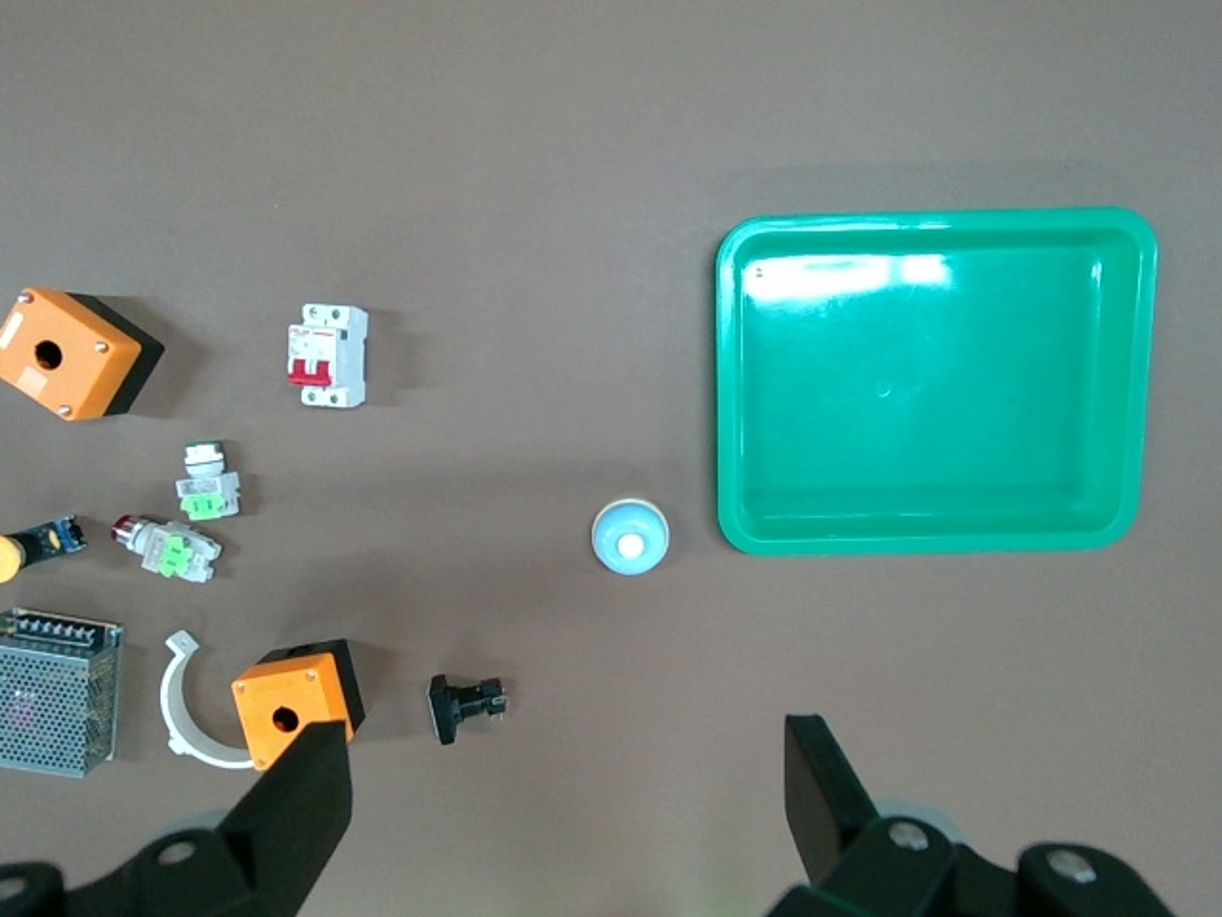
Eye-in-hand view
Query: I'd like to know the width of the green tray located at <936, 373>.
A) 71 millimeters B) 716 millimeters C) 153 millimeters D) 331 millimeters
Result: D
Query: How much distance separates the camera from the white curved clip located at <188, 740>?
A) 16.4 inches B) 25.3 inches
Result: B
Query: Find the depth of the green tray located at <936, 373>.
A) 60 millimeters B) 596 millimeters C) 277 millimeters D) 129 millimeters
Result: B
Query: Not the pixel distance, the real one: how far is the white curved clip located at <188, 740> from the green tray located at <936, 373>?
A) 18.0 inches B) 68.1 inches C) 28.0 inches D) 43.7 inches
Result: C
